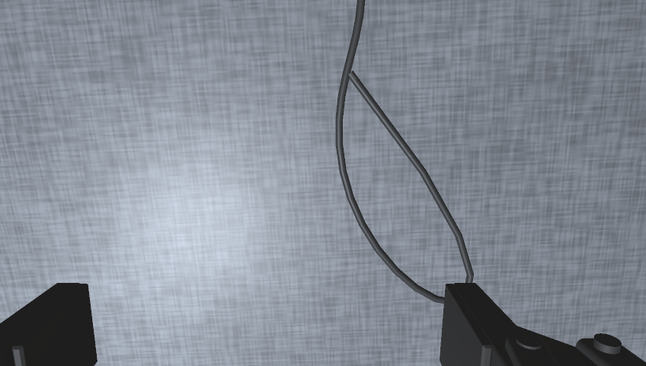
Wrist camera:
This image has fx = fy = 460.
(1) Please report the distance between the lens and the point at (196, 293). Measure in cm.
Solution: About 23.8 cm from the camera.
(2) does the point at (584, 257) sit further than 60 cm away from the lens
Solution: Nope
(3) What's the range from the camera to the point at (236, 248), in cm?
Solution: Looks like 23.1 cm.
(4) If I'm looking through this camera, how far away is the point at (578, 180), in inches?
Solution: Its depth is about 8.7 in.
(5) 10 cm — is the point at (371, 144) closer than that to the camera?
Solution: Nope
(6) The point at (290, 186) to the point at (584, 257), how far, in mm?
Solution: Roughly 151 mm.
